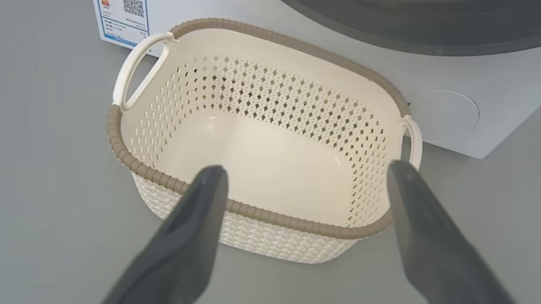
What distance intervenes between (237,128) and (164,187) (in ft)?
0.68

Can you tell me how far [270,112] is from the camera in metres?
0.53

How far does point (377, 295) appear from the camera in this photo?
449 millimetres

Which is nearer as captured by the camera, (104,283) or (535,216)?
(104,283)

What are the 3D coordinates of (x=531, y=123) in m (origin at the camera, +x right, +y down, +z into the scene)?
(0.451, -0.045, 0.648)

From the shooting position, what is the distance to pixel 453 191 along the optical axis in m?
0.54

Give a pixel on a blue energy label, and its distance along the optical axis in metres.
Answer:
(122, 6), 0.494 metres

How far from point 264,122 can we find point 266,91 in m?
0.05

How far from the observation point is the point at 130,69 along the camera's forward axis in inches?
14.76

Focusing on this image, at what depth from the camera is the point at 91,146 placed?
492 mm

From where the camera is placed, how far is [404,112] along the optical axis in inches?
16.96

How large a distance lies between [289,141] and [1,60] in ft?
1.25

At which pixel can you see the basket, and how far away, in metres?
[252, 213], 0.336 metres

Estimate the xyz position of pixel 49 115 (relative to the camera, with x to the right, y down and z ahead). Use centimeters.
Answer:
(-26.0, -4.4, 50.6)

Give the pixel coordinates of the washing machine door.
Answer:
(418, 6)

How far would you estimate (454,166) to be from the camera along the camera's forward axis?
564mm

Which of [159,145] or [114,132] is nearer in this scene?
[114,132]

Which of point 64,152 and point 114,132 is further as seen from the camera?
point 64,152

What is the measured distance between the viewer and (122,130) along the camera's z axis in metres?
0.37

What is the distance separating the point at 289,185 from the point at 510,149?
0.37 m
